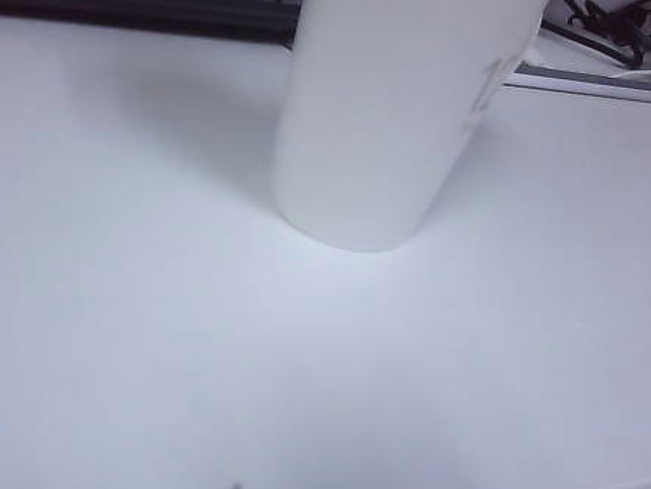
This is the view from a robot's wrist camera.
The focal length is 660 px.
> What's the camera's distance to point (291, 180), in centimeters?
The depth is 27.1cm.
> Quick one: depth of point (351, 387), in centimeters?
I'd estimate 21.7cm.
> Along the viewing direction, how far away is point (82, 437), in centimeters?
Maybe 17.5cm.
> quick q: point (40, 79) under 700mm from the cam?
Yes.
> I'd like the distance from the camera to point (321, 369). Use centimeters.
21.9cm from the camera.
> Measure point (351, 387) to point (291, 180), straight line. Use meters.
~0.093m
